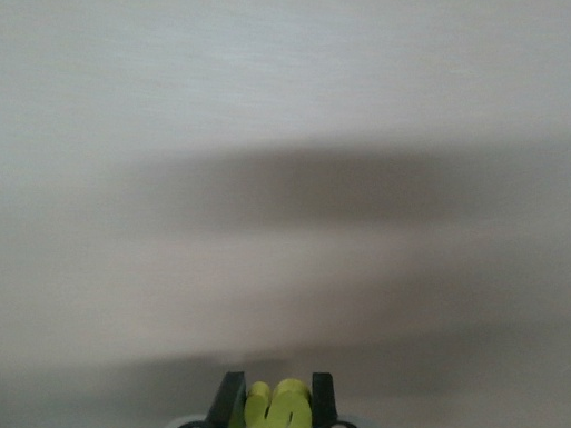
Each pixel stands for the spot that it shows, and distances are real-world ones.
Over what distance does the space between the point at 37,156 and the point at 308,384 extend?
13.8cm

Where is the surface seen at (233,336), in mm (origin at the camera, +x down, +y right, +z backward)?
(50, -21, -174)

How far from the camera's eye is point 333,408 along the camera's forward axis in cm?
13.0

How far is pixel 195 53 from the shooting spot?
0.15 metres

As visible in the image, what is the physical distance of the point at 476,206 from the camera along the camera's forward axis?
0.516ft

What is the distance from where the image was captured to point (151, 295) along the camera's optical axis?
0.17 m

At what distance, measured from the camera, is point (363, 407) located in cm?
17.7

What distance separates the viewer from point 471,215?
0.519 feet

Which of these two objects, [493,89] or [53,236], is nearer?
[493,89]

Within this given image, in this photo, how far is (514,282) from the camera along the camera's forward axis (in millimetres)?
162

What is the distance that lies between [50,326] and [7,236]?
0.131ft

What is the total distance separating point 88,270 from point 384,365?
12.5 cm

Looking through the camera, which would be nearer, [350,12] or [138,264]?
[350,12]

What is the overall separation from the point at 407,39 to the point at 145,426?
0.616 ft

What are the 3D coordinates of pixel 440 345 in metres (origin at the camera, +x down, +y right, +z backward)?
(0.053, 0.063, -0.170)

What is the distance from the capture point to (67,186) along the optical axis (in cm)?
16.5

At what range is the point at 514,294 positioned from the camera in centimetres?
16.3

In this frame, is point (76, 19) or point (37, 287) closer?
point (76, 19)

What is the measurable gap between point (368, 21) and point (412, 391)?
14.4cm

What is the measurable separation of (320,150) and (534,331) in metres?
0.11

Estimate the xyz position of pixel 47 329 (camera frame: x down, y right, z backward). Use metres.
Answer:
(0.048, -0.098, -0.178)
